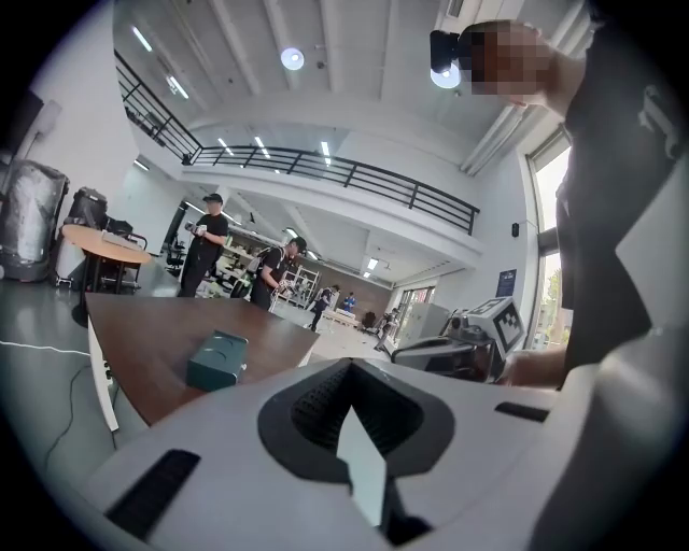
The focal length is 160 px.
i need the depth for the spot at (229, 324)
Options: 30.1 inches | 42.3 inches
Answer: 30.1 inches
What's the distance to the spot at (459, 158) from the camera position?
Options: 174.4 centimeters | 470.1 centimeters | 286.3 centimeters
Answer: 286.3 centimeters
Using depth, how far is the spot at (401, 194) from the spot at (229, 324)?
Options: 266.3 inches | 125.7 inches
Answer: 125.7 inches
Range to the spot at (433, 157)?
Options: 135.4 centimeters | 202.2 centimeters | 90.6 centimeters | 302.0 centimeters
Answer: 302.0 centimeters
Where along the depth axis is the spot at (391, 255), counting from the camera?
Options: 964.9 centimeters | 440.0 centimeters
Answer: 440.0 centimeters
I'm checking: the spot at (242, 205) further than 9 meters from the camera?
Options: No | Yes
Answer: No
